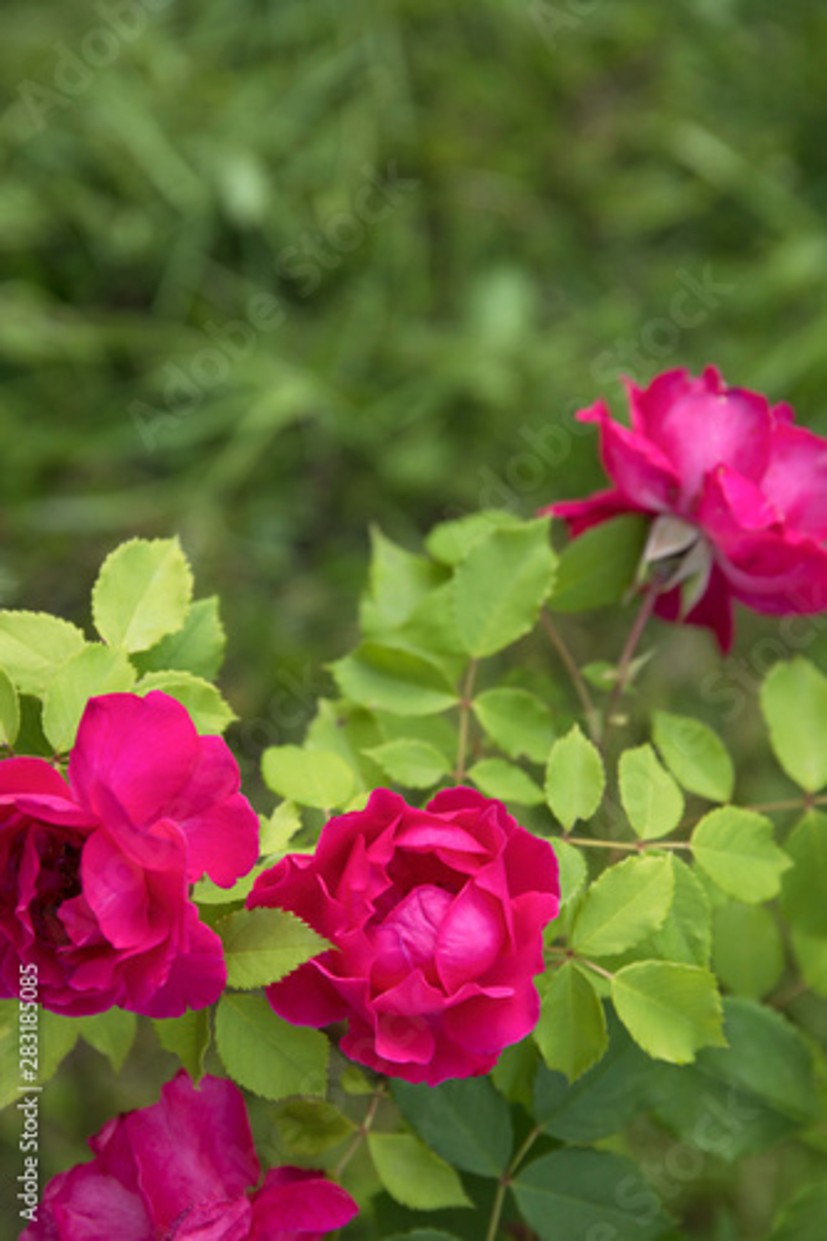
Input: What distance is the small green leaflet seen at <502, 586> from the camera at (millimetres)?
Output: 515 millimetres
Input: Work out how far the spot at <718, 430> is from the camera's viewpoint. (Unit: millimetres)
Output: 514 millimetres
Input: The green leaf seen at <741, 1085> or the magenta rose seen at <420, 931>: which one is nearer the camera?
Output: the magenta rose
Input: How much distance lies between the spot at <142, 626> and the green leaf seen at <741, 1085>, point to point (millimetres)?
Output: 205 millimetres
Input: Camera-to-spot at <681, 482> range (millimetres)?
Output: 518 millimetres
Input: 300 millimetres — is the spot at <142, 626> closer than that to the camera?
Output: no
